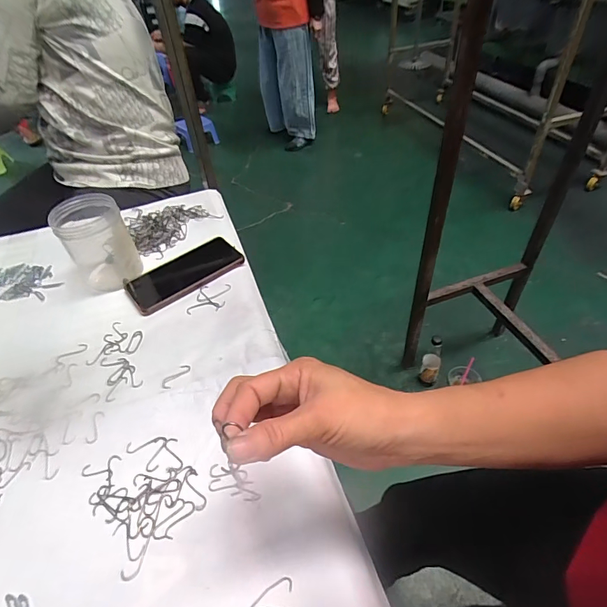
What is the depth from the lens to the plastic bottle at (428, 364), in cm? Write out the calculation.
Opposite edges: (438, 335), (425, 386)
Actual span parallel to the image plane ≈ 17.1 cm
Span in the image = √((438 − 425)² + (386 − 335)²) = 53 px
Focal length ≈ 400 px
Depth = focal length × actual span ÷ span in the image = 400 × 17.1 ÷ 53 = 129.1 cm
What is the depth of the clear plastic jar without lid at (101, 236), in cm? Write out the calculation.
Opposite edges: (66, 199), (123, 288)
Actual span parallel to the image plane ≈ 15.8 cm
Span in the image = √((123 − 66)² + (288 − 199)²) = 106 px
Depth = focal length × actual span ÷ span in the image = 400 × 15.8 ÷ 106 = 59.6 cm
